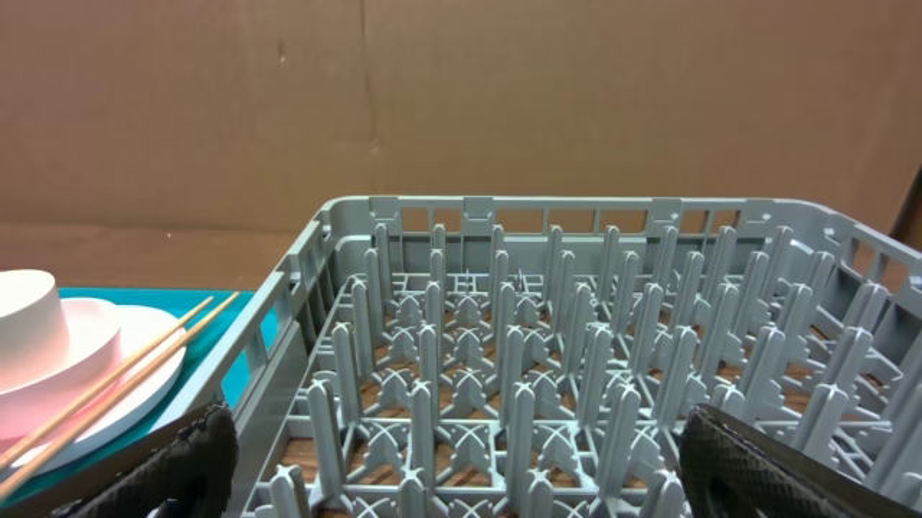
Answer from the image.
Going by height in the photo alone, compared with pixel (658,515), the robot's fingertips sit higher.
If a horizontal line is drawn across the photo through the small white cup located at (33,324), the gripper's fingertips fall below it.
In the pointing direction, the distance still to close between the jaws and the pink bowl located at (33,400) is 15cm.
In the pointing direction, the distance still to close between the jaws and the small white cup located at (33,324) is 18cm.
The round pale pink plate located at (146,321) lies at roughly 40cm from the camera.
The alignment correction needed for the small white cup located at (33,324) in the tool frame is 27cm to the left and 9cm down.
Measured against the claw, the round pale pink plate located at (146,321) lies left.
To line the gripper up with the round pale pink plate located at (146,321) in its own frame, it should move 27cm to the left and 14cm down.
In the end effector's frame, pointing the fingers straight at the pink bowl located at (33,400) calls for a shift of 26cm to the left and 13cm down.
